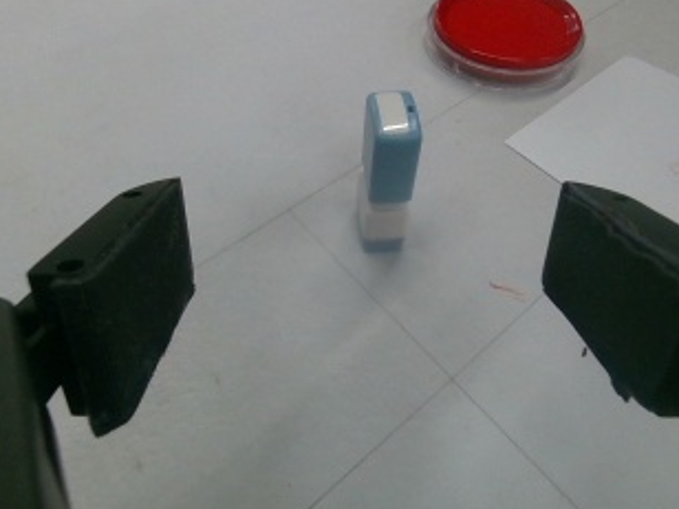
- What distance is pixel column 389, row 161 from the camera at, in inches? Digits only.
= 5.8
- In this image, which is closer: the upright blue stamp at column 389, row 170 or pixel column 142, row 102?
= upright blue stamp at column 389, row 170
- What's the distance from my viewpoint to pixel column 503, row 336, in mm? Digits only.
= 169
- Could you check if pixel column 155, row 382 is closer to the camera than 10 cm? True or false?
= False.
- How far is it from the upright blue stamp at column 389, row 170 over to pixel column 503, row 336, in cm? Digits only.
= 7.2
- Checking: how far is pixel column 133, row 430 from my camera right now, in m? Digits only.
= 0.151
